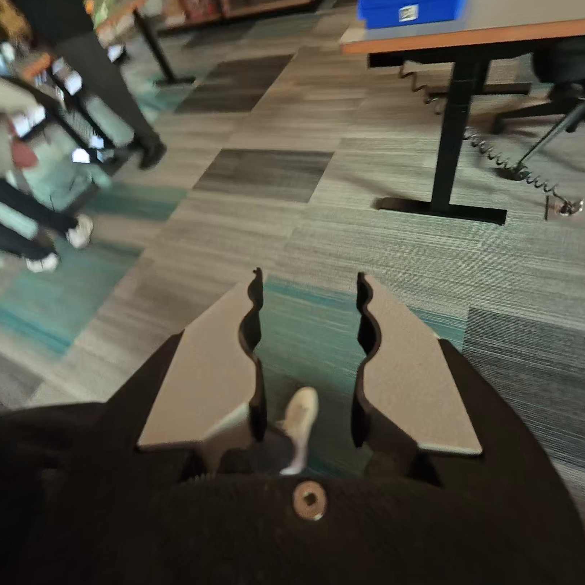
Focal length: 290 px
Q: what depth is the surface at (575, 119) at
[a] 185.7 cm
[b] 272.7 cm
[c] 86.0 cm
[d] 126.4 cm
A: [d] 126.4 cm
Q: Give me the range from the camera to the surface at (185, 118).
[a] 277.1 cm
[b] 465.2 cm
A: [a] 277.1 cm
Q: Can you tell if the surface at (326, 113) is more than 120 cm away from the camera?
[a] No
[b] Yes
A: [b] Yes
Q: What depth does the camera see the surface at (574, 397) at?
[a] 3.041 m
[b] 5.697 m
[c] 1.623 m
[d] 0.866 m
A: [d] 0.866 m
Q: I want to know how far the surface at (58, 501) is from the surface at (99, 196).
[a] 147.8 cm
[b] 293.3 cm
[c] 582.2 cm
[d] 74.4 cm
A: [b] 293.3 cm
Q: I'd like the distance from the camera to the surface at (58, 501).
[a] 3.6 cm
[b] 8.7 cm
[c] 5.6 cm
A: [c] 5.6 cm
